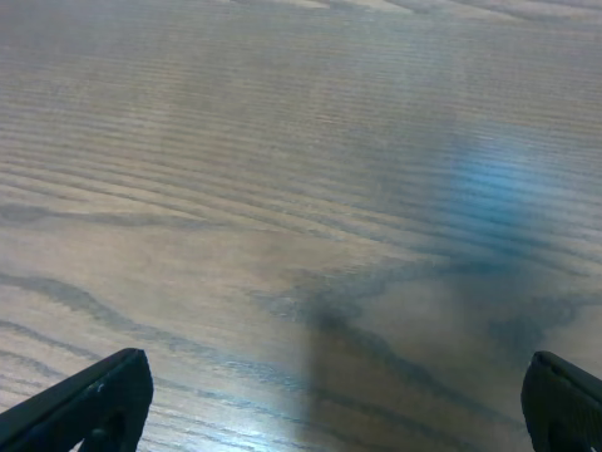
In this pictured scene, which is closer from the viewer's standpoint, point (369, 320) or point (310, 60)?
point (369, 320)

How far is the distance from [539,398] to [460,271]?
0.117 meters

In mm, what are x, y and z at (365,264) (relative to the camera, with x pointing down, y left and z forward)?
(20, -33, 206)

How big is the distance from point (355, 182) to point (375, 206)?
0.019m

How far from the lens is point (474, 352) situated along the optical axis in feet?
0.593

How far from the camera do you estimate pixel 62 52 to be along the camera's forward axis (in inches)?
12.08

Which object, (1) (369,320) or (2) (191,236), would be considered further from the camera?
(2) (191,236)

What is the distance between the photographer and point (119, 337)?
0.209 meters

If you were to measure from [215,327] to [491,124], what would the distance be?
19.0cm

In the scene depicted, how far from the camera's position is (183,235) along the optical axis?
0.228 m

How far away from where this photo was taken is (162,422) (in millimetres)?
189

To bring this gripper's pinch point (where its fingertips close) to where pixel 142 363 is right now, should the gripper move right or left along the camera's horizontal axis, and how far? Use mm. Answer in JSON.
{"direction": "left", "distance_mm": 43}

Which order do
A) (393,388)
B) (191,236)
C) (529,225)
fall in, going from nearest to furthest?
(393,388) → (529,225) → (191,236)

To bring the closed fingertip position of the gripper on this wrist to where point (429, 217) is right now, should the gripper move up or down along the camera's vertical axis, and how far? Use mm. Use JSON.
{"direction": "up", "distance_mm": 38}

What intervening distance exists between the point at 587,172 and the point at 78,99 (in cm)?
31.9

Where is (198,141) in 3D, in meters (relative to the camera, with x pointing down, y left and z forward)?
(-0.052, 0.062, 0.255)

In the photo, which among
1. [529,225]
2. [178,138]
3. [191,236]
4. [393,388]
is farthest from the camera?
[178,138]

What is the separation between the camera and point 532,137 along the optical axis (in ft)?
0.732

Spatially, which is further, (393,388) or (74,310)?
(74,310)

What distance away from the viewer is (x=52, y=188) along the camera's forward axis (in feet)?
0.834

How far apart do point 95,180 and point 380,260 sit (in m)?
0.175

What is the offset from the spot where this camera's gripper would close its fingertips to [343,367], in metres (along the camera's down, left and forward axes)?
(0.031, -0.013, 0.092)

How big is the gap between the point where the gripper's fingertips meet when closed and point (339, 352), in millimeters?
99

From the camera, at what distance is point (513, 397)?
6.72 inches

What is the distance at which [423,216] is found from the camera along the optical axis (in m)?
0.213

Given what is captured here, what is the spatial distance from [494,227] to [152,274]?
18.1 centimetres

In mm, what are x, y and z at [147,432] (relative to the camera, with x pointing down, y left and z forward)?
(93, 69, 188)
